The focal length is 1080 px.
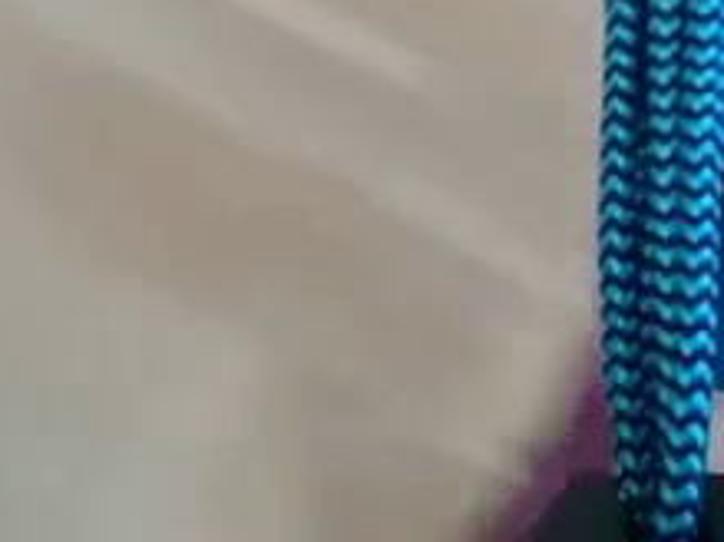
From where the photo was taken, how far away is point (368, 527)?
0.885 ft

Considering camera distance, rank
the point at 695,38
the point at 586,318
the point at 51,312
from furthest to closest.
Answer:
the point at 51,312 → the point at 586,318 → the point at 695,38

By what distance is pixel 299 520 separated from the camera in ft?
0.899

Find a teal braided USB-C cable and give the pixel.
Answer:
(662,143)

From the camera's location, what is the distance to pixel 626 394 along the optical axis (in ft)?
0.314

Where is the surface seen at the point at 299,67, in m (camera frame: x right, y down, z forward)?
(-0.016, -0.057, 0.317)

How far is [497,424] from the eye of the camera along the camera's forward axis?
271 mm

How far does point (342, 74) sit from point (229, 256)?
6.0 cm

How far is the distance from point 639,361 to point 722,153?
2.0cm

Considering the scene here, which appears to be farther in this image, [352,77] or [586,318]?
[352,77]

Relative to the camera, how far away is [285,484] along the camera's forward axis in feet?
0.912

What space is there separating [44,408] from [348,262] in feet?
0.288

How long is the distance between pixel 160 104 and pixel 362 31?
0.198 ft

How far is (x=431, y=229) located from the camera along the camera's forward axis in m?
0.292

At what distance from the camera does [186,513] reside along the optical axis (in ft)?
0.923

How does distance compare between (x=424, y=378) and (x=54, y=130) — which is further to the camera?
(x=54, y=130)

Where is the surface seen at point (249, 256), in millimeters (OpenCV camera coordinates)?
(-29, -4, 301)

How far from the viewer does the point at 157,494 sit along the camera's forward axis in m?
0.285
